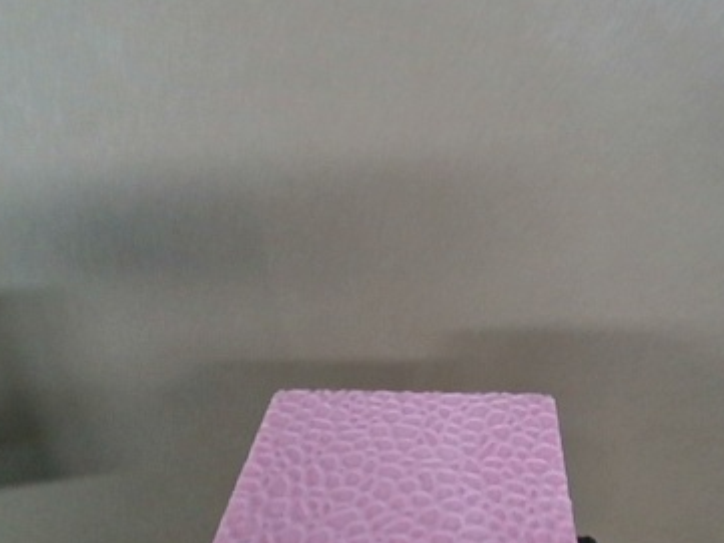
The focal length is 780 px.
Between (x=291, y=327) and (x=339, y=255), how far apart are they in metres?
0.026

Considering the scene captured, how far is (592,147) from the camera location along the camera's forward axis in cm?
20.1

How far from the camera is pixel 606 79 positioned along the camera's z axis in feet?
0.644

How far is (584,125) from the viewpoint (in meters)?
0.200

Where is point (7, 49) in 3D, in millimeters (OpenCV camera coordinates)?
(-93, -59, 218)

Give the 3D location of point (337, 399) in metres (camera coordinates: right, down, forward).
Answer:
(-0.005, 0.027, 0.165)

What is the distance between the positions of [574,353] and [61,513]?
0.542 feet

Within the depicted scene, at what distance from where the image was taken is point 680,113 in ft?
0.641

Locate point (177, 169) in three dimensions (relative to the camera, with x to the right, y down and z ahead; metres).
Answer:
(-0.049, -0.028, 0.219)

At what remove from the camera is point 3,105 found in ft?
0.727

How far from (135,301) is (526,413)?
4.90 inches

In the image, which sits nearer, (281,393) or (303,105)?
(281,393)

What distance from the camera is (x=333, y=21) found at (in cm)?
20.3

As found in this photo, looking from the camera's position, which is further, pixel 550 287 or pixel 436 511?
pixel 550 287

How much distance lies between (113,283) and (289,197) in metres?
0.058

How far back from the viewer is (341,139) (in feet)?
0.689

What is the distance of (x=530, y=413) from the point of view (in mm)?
155

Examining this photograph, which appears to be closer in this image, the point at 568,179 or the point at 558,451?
the point at 558,451

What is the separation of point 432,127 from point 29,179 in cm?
11.2

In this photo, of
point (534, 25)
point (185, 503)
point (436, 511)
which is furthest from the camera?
point (185, 503)

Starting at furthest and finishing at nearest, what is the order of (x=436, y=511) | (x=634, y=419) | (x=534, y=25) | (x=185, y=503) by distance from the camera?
(x=185, y=503)
(x=634, y=419)
(x=534, y=25)
(x=436, y=511)

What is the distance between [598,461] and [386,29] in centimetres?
13.7

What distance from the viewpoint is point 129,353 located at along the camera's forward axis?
0.235 m
